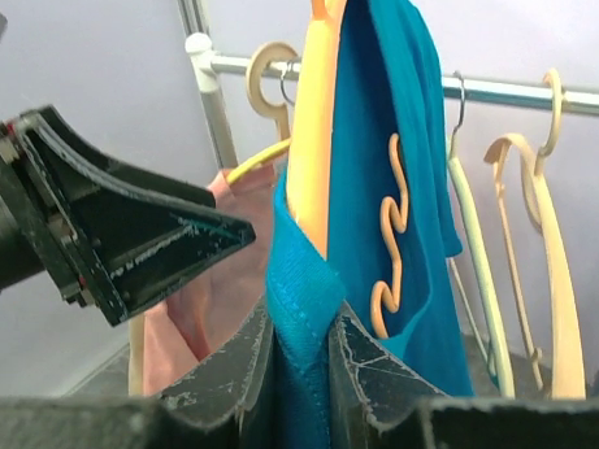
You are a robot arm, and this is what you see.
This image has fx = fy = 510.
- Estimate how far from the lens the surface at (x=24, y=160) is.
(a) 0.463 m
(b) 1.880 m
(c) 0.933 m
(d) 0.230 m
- (d)
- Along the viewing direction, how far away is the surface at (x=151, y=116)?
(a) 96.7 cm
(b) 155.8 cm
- (a)
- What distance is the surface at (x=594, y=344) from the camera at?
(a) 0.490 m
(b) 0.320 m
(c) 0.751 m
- (c)
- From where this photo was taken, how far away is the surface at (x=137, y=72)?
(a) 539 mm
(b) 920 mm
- (b)
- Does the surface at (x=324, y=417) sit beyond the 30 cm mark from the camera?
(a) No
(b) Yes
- (a)
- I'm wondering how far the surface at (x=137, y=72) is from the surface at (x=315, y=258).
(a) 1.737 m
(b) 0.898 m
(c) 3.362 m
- (b)
